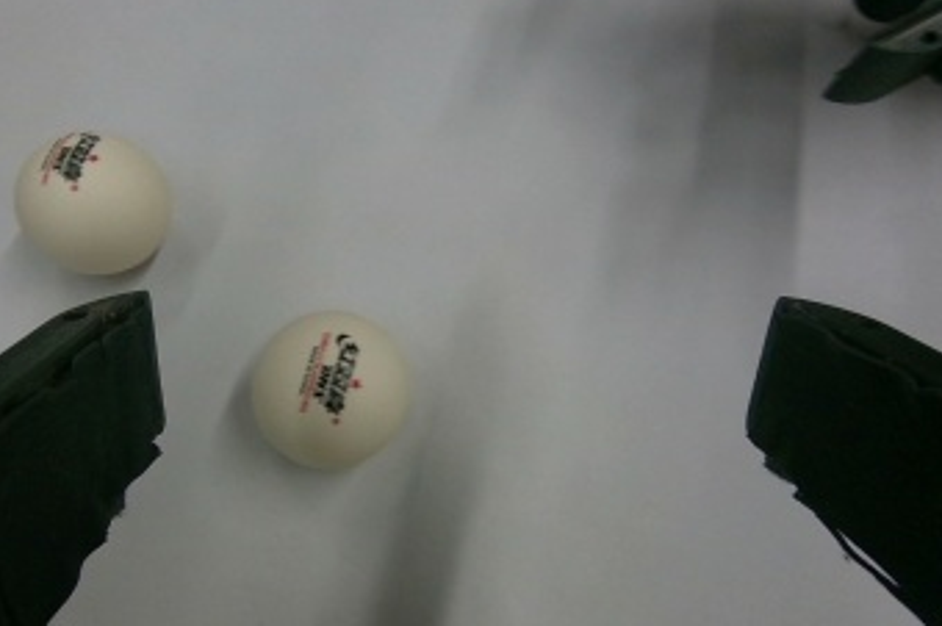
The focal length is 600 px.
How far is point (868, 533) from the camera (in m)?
0.071
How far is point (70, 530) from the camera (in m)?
0.068
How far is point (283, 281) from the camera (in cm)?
18.7
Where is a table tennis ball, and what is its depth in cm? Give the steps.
Location: (90, 184)
Edge pixels: (92, 134), (92, 272)
Size in pixels = 272 - 134 = 138 px
Real size ≈ 3.7 cm
Distance from the camera = focal length · real size / size in pixels = 600 · 3.7 / 138 = 16.1 cm
